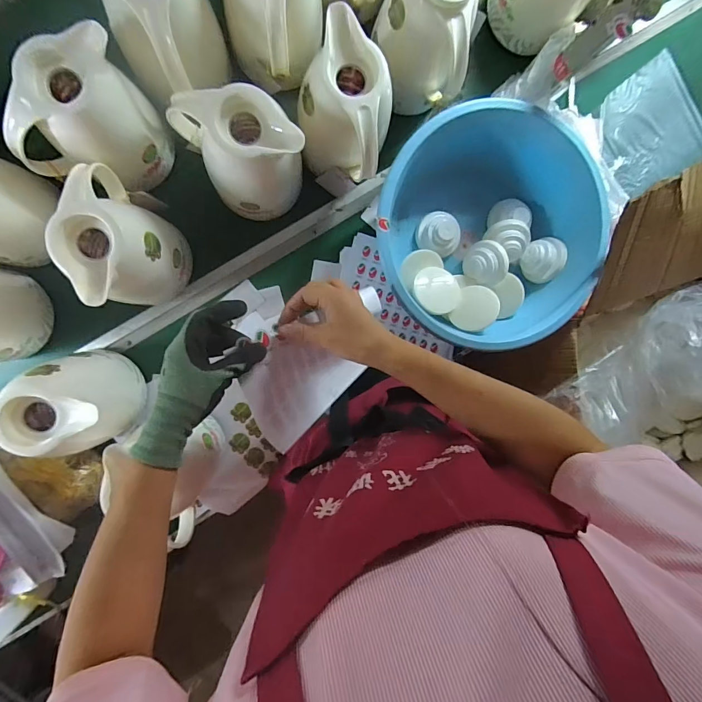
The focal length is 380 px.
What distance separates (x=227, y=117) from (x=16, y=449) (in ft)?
1.620

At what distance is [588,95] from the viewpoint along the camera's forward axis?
29.33 inches

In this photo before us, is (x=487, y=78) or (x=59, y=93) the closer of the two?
(x=59, y=93)

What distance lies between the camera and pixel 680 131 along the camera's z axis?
766 millimetres

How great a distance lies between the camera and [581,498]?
1.060 ft

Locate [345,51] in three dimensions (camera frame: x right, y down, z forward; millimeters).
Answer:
(-7, -402, 514)

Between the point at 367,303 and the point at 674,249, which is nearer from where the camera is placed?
the point at 367,303

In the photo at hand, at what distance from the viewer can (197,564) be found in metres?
1.366

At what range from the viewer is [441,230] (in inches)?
26.11

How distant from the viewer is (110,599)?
0.336m

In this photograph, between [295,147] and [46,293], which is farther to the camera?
[46,293]

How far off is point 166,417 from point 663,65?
1.087 m

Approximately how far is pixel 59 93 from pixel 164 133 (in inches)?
5.30

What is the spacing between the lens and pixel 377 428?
18.76 inches

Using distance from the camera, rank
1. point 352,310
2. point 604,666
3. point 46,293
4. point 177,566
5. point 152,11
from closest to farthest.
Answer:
point 604,666 < point 352,310 < point 152,11 < point 46,293 < point 177,566

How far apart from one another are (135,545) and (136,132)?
0.525 m

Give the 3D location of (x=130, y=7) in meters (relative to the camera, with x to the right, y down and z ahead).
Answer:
(-0.259, -0.403, 0.450)

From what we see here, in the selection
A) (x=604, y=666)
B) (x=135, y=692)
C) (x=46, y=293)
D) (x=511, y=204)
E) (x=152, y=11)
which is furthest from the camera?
(x=511, y=204)

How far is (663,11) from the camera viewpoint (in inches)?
29.15

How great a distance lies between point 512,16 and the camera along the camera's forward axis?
651 mm

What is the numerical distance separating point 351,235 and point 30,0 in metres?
0.648

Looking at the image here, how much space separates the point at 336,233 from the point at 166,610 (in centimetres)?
138.2

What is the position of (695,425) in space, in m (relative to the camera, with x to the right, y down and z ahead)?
(0.931, 0.201, 1.036)
